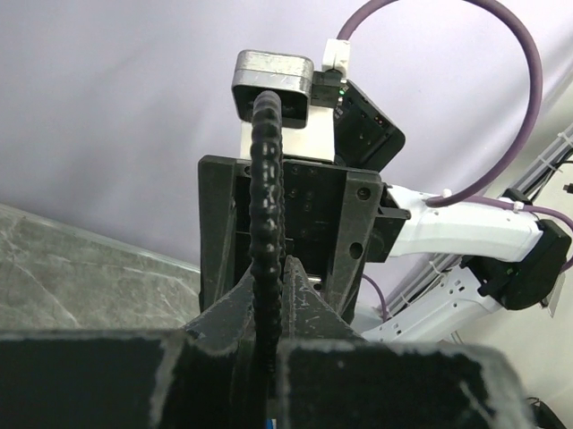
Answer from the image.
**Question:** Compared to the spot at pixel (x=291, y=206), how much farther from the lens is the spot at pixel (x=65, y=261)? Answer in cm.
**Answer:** 36.8

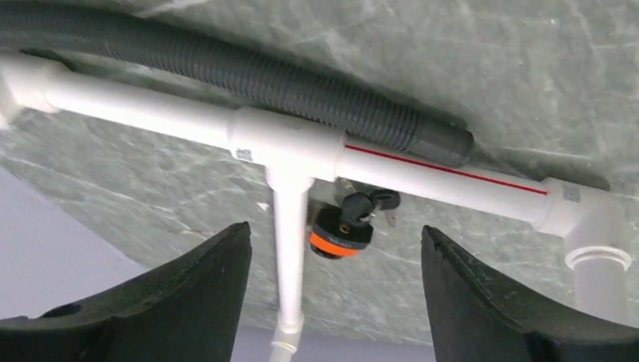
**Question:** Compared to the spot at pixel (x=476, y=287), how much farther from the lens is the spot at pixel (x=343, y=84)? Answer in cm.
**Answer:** 14.7

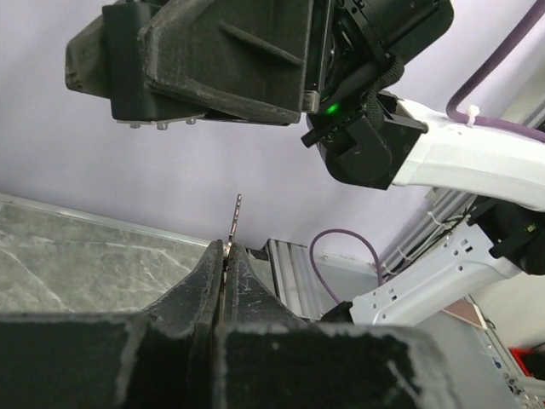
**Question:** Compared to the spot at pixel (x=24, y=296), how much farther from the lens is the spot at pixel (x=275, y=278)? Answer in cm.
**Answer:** 24.1

